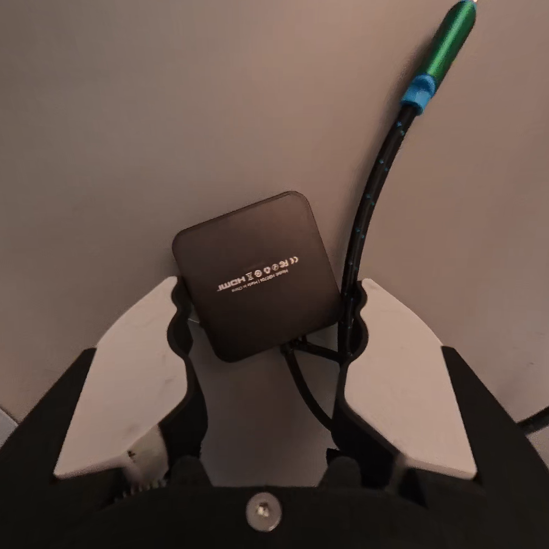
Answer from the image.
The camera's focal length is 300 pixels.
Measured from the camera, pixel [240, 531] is 4 cm away.
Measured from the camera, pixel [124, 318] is 10 cm away.
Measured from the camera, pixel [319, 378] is 17 cm away.
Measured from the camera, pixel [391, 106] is 14 cm away.
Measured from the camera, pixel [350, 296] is 14 cm away.
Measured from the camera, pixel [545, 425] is 15 cm away.
